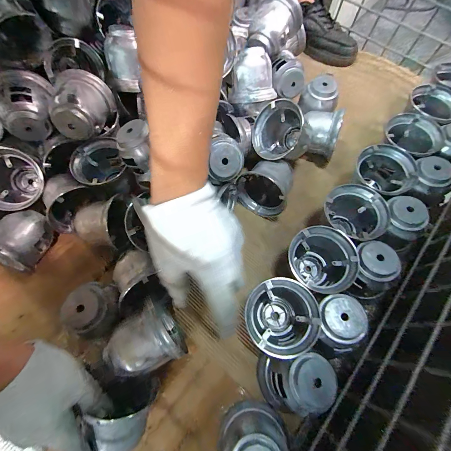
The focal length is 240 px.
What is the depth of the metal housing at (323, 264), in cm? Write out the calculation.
Opposite edges: (288, 259), (358, 259)
Real span ≈ 10.7 cm
Span in the image = 358 − 288 = 70 px
Distance = focal length × real span ÷ span in the image = 240 × 10.7 ÷ 70 = 36.7 cm
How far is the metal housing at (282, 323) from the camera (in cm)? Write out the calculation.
Opposite edges: (282, 277), (282, 359)
Real span ≈ 11.5 cm
Span in the image = 359 − 277 = 82 px
Distance = focal length × real span ÷ span in the image = 240 × 11.5 ÷ 82 = 33.7 cm
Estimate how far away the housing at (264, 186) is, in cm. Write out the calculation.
Opposite edges: (265, 160), (265, 218)
Real span ≈ 10.1 cm
Span in the image = 218 − 160 = 58 px
Distance = focal length × real span ÷ span in the image = 240 × 10.1 ÷ 58 = 41.8 cm
